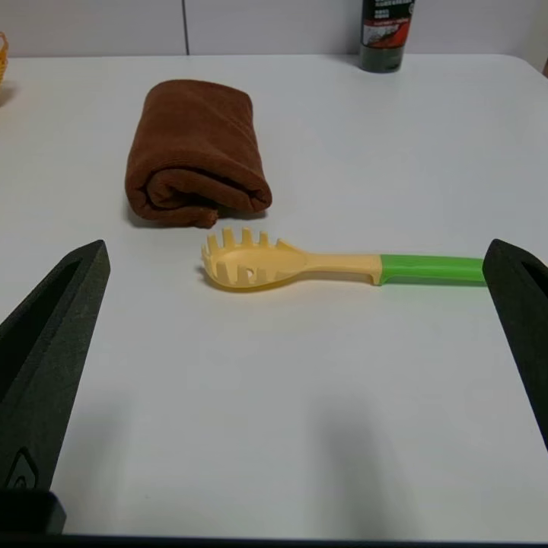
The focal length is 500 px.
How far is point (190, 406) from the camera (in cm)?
22.7
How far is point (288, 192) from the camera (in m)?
0.37
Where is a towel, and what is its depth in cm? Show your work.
Pixel: (195, 173)
Edge pixels: (129, 153), (259, 153)
Size in the image = 259 − 129 = 130 px
Real size ≈ 8.6 cm
Distance = focal length × real size ÷ size in the image = 500 × 8.6 ÷ 130 = 33.1 cm
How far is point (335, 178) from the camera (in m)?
0.38
